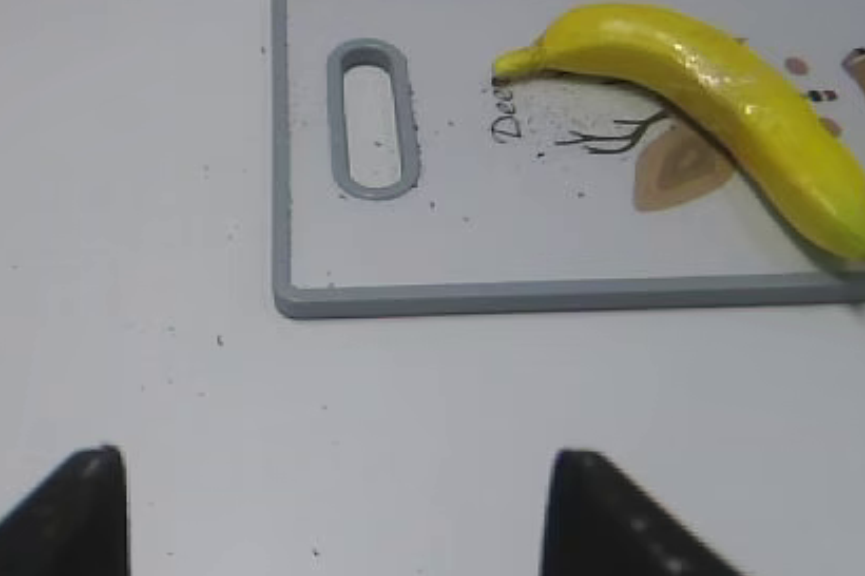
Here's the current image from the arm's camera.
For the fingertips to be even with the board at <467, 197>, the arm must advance 33.7 centimeters.
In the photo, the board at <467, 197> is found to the right of the gripper.
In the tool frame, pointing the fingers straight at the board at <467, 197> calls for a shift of 6.3 centimeters right and 6.6 centimeters down.
